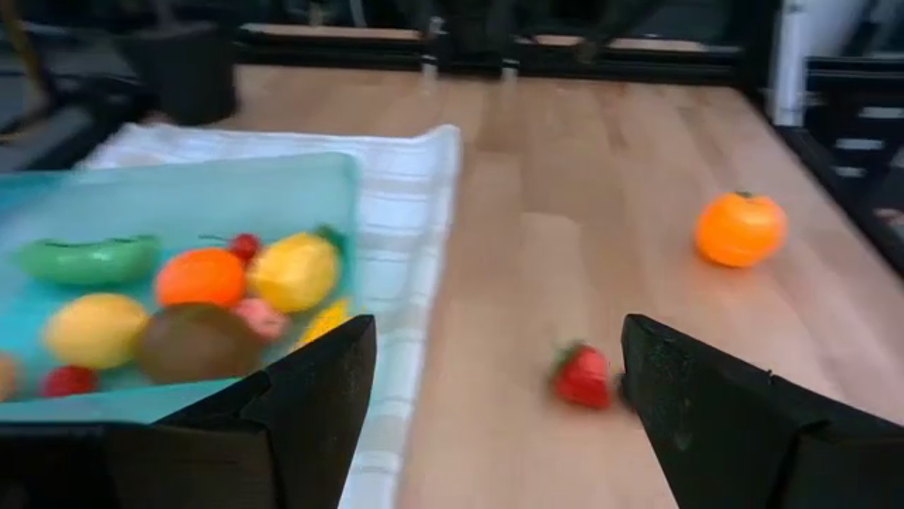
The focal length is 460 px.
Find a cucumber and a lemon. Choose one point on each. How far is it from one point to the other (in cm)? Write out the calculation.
Cucumber: at (79, 262), depth ≈ 30.0 cm
Lemon: at (294, 269), depth ≈ 27.4 cm
Offset across the image ≈ 15.2 cm
Depth offset = 30.0 − 27.4 = 2.6 cm
Distance = √(offset across the image² + depth offset²) = √(15.2² + 2.6²) = 15.4 cm
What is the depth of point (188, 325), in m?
0.236
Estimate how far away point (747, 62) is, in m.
0.575
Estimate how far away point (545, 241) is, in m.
0.367
